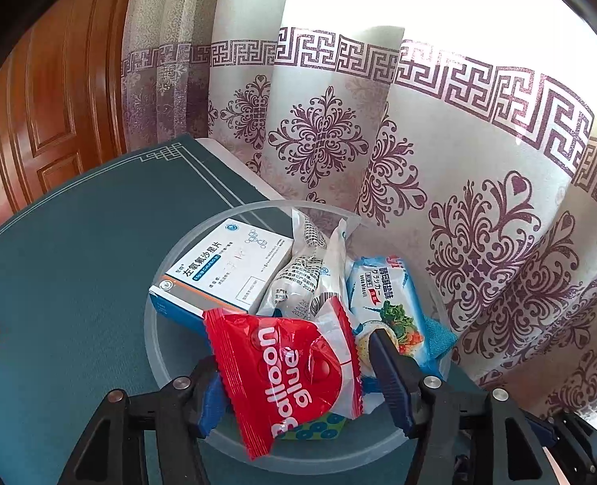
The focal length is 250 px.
(1) Given 5 in, is the point at <389, 235> nearer the camera than that?
Solution: No.
(2) Please determine whether the point at <243, 291> is closer to the camera than the point at <298, 407>.
Solution: No.
(3) Could you estimate how far the point at <121, 334> is from the camera? Roughly is fine. Use a full sentence.
Solution: From the viewpoint of this photo, the point at <121, 334> is 6 in away.
